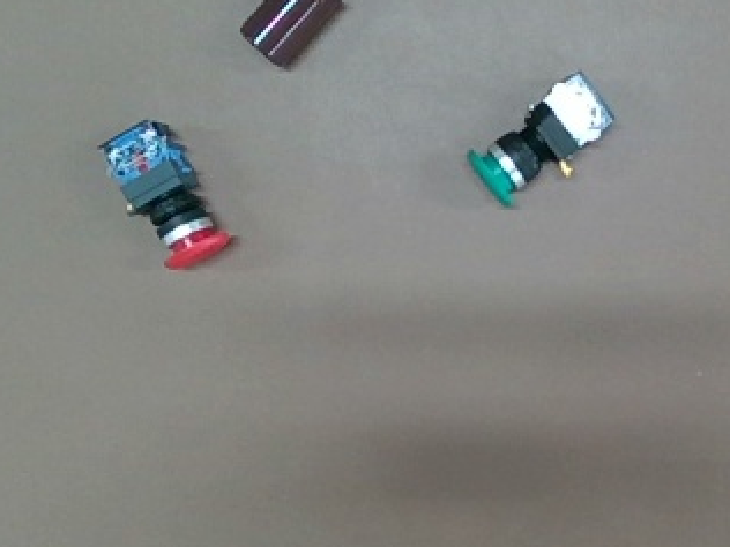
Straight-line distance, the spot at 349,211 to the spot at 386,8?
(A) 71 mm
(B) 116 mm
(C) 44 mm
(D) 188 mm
(B)
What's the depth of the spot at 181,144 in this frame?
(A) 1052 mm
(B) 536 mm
(B)
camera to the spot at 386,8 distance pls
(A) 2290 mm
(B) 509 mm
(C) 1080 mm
(B)
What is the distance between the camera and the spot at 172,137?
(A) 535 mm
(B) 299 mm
(A)
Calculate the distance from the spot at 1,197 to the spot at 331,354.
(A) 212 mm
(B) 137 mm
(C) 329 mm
(A)
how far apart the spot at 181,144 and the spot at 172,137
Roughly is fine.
6 mm
